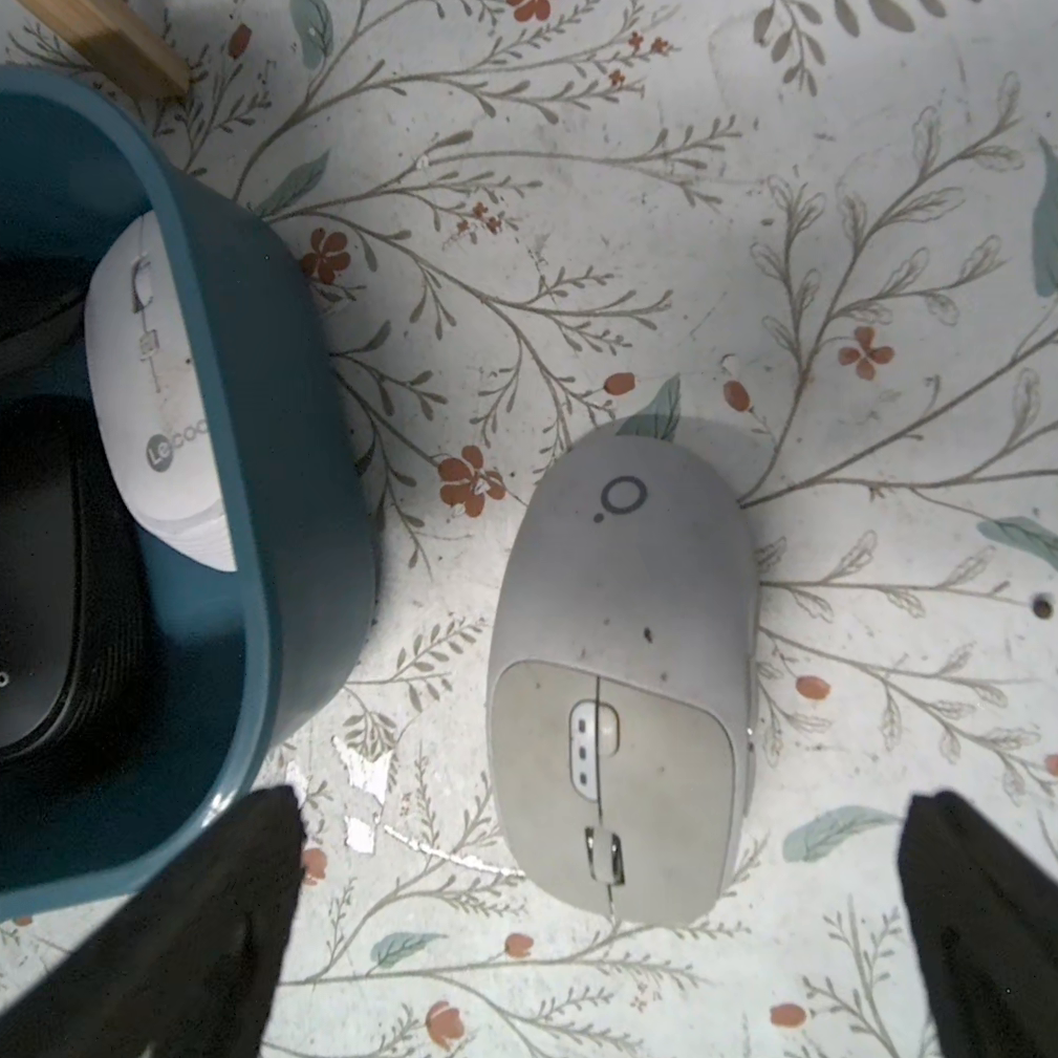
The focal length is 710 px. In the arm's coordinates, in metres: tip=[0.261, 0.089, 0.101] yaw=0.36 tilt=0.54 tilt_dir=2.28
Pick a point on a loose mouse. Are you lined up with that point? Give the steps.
Loose mouse: pixel (622, 670)
Where the gripper would land: (666, 698)
Gap right in the image ≈ -0.009 m
Gap up in the image ≈ 0.004 m
Image right, in the arm's axes = (cos(yaw), sin(yaw)) = (cos(0.36), sin(0.36)) = (0.936, 0.352)
Image up, in the arm's axes = (-sin(yaw), cos(yaw)) = (-0.352, 0.936)
Move = gap right × image right + gap up × image up = -0.009 × (0.936, 0.352) + 0.004 × (-0.352, 0.936) = (-0.010, 0.001) m
Target = tip + move = (0.261, 0.089) + (-0.010, 0.001) = (0.251, 0.090) m
Length of the move = √((-0.010)² + 0.001²) = 0.010 m
Lined up (within 0.02 m)? 0.010 < 0.02, so yes
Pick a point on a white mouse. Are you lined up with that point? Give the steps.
White mouse: pixel (156, 375)
Where the gripper would land: (666, 698)
Gap right in the image ≈ -0.133 m
Gap up in the image ≈ 0.065 m
Image right, in the arm's axes = (cos(yaw), sin(yaw)) = (cos(0.36), sin(0.36)) = (0.936, 0.352)
Image up, in the arm's axes = (-sin(yaw), cos(yaw)) = (-0.352, 0.936)
Move = gap right × image right + gap up × image up = -0.133 × (0.936, 0.352) + 0.065 × (-0.352, 0.936) = (-0.147, 0.014) m
Target = tip + move = (0.261, 0.089) + (-0.147, 0.014) = (0.114, 0.103) m
Length of the move = √((-0.147)² + 0.014²) = 0.148 m
Lined up (within 0.02 m)? 0.148 ≥ 0.02, so no
